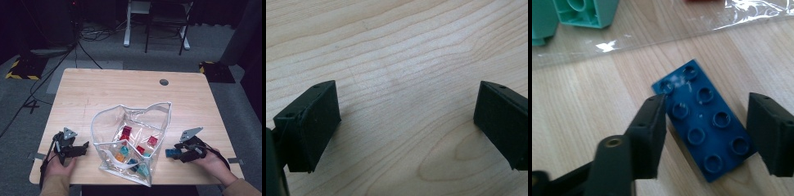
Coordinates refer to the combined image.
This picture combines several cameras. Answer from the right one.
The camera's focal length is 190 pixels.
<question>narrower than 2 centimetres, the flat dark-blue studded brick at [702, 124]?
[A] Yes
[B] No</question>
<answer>[B] No</answer>
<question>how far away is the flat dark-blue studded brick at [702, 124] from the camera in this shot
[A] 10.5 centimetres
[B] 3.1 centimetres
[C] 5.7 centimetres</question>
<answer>[A] 10.5 centimetres</answer>
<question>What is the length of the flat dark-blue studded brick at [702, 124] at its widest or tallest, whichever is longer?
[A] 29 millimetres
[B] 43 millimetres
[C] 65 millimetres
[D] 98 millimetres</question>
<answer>[C] 65 millimetres</answer>
